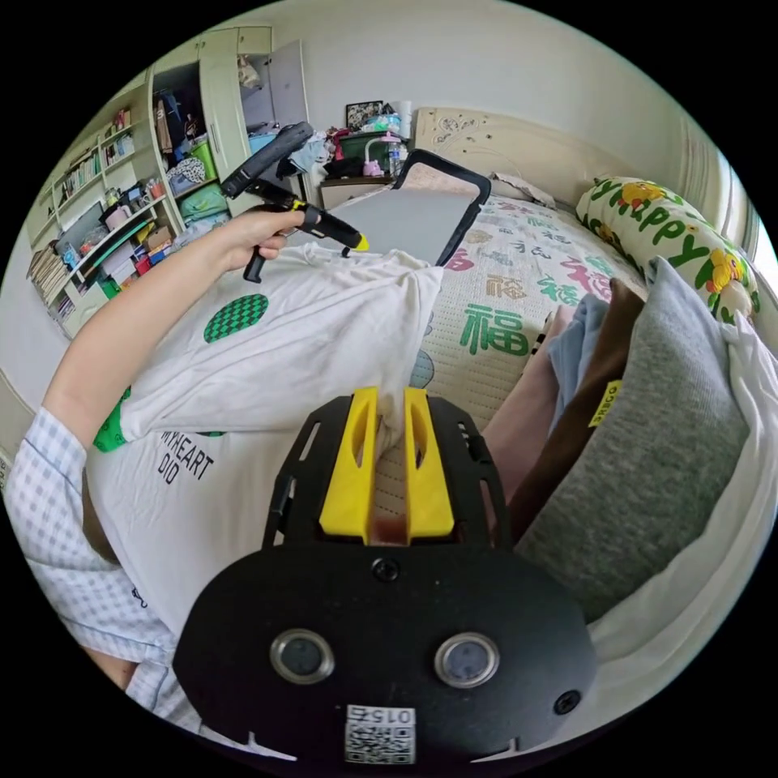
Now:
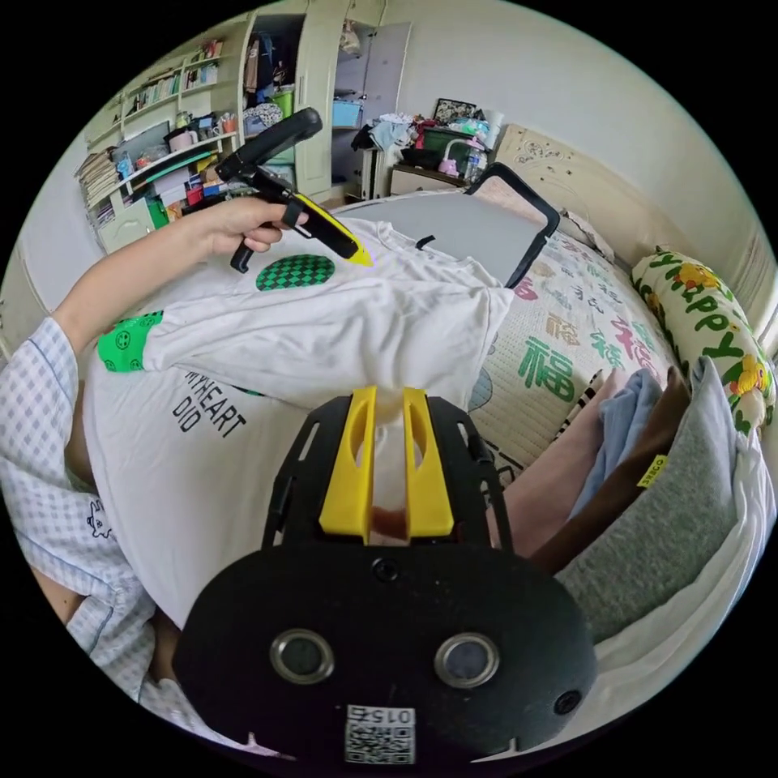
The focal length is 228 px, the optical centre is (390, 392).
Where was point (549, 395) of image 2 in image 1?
[499, 355]
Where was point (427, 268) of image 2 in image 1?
[353, 273]
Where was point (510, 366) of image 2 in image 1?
[450, 340]
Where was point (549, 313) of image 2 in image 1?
[488, 275]
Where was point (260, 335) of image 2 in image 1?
[212, 383]
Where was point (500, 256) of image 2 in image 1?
[430, 237]
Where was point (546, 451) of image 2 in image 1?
[498, 412]
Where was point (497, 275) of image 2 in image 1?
[423, 257]
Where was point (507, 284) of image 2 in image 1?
[438, 262]
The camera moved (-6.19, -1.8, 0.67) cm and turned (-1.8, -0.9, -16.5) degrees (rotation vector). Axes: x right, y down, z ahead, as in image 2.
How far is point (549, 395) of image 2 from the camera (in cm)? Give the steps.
In image 1: (499, 355)
Lens distortion: too large to triangulate
Estimated depth ≈ 27.5 cm
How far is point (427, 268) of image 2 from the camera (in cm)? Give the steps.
In image 1: (353, 273)
Lens distortion: too large to triangulate
Estimated depth ≈ 36.9 cm
